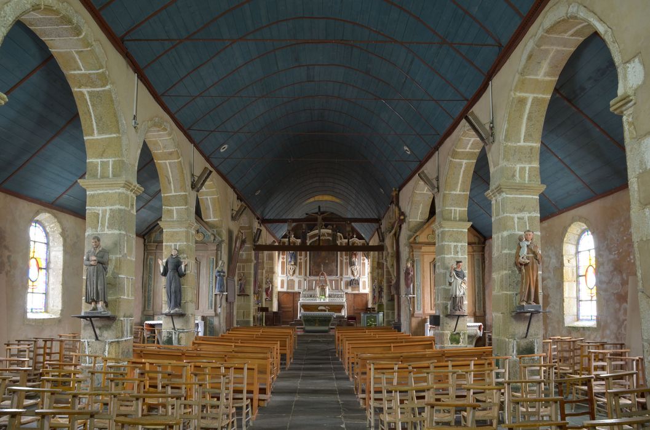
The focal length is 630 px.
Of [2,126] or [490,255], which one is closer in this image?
[2,126]

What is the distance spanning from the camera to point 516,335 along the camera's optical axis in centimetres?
982

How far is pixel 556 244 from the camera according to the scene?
616 inches

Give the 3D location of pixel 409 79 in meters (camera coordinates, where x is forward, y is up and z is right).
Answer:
(13.58, 2.92, 1.82)

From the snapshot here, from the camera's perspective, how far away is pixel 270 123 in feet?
59.7

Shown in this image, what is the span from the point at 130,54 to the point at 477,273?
1373cm

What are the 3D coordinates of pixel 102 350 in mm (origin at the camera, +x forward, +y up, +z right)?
(9508, -2042, -3352)

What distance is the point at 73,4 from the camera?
27.2 ft

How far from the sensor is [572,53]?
9383 mm

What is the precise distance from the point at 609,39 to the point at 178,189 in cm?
1020

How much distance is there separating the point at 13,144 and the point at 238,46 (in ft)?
15.4

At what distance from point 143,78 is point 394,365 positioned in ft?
21.9

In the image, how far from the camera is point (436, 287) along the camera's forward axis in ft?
50.2

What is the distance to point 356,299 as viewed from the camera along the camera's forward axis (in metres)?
42.5

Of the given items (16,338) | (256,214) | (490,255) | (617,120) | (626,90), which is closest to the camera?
(626,90)

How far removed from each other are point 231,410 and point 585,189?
9.68m

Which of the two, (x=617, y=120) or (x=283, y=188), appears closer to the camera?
(x=617, y=120)

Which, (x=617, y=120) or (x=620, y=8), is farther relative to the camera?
(x=617, y=120)

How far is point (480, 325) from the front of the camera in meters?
18.0

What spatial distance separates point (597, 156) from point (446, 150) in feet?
10.9

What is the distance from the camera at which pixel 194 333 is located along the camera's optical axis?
14.8m

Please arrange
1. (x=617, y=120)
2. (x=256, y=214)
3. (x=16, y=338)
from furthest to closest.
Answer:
(x=256, y=214) → (x=16, y=338) → (x=617, y=120)

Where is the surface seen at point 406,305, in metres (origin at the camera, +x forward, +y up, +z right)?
(19.66, -2.82, 2.55)
